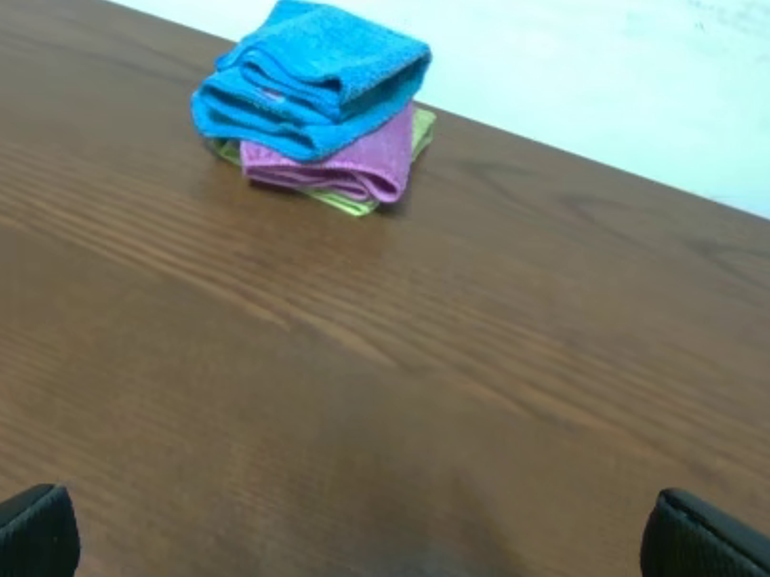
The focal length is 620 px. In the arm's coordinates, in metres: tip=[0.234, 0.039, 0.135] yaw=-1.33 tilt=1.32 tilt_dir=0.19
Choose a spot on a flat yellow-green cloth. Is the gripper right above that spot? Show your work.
Flat yellow-green cloth: pixel (349, 206)
Going straight down, the gripper lands: below the picture
Error right in the picture ~ 0.027 m
Error up in the picture ~ 0.322 m
Picture right, in the arm's axes = (cos(yaw), sin(yaw)) = (cos(-1.33), sin(-1.33)) = (0.238, -0.971)
Picture up, in the arm's axes = (-sin(yaw), cos(yaw)) = (0.971, 0.238)
Move = error right * picture right + error up * picture up = 0.027 * (0.238, -0.971) + 0.322 * (0.971, 0.238) = (0.319, 0.050) m
Target = tip + move = (0.234, 0.039) + (0.319, 0.050) = (0.553, 0.089) m
Distance to move = sqrt(0.319**2 + 0.050**2) = 0.323 m
Lined up (within 0.02 m)? 0.323 >= 0.02, so no
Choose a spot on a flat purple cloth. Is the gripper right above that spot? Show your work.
Flat purple cloth: pixel (355, 160)
Going straight down, the gripper lands: below the picture
Error right in the picture ~ 0.021 m
Error up in the picture ~ 0.311 m
Picture right, in the arm's axes = (cos(yaw), sin(yaw)) = (cos(-1.33), sin(-1.33)) = (0.238, -0.971)
Picture up, in the arm's axes = (-sin(yaw), cos(yaw)) = (0.971, 0.238)
Move = error right * picture right + error up * picture up = 0.021 * (0.238, -0.971) + 0.311 * (0.971, 0.238) = (0.307, 0.054) m
Target = tip + move = (0.234, 0.039) + (0.307, 0.054) = (0.541, 0.093) m
Distance to move = sqrt(0.307**2 + 0.054**2) = 0.312 m
Lined up (within 0.02 m)? 0.312 >= 0.02, so no
